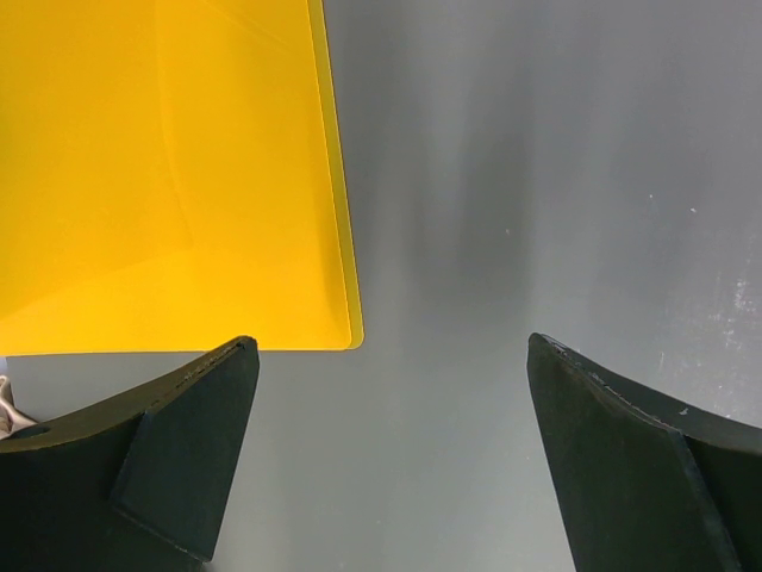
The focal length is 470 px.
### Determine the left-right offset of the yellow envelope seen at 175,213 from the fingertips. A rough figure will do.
11cm left.

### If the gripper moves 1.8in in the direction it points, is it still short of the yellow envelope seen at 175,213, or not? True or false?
True.

